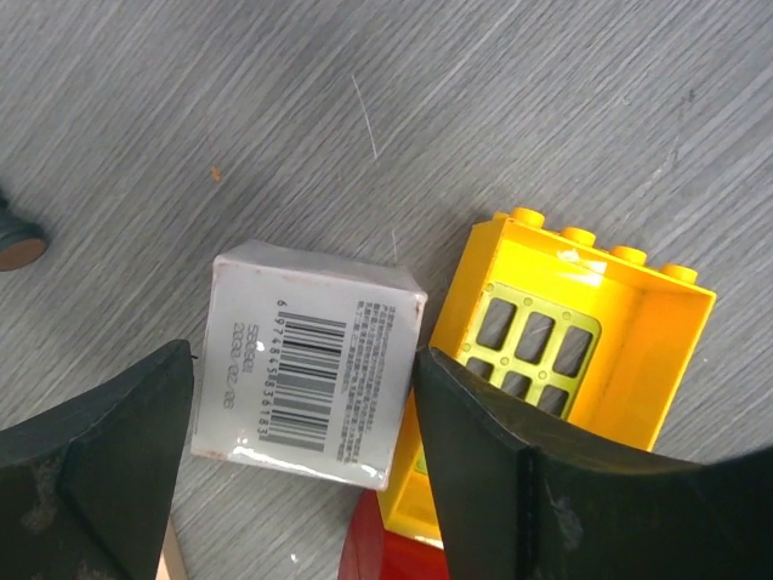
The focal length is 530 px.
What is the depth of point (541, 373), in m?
0.180
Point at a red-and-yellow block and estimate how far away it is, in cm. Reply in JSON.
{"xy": [634, 306], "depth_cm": 17.5}
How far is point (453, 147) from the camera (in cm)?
17.2
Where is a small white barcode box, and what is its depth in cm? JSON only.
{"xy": [316, 313], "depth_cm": 13.7}
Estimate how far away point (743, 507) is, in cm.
4.1
